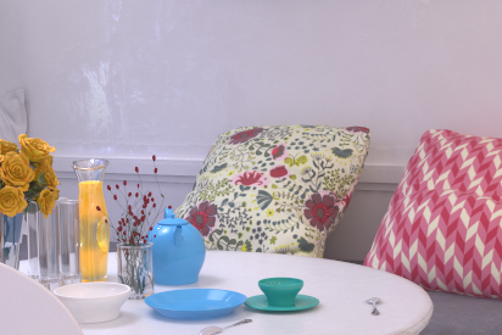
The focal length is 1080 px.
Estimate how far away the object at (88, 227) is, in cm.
239.0
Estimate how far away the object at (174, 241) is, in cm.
236.4
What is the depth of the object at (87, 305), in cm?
202.5
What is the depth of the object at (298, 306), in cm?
207.9
